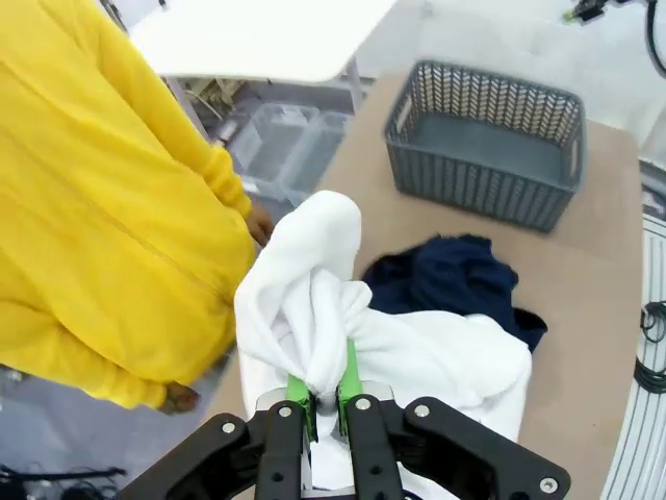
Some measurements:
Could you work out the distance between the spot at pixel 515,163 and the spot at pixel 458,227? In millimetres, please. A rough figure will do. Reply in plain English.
Looks like 180 mm.
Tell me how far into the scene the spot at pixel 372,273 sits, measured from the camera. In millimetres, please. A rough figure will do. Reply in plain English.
The spot at pixel 372,273 sits about 498 mm away.
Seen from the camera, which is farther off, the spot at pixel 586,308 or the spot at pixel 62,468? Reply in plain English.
The spot at pixel 62,468 sits farther back.
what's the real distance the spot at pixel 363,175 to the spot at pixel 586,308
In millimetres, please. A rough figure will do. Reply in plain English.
Looks like 438 mm.
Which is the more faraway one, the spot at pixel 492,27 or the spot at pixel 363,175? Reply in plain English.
The farther one is the spot at pixel 492,27.
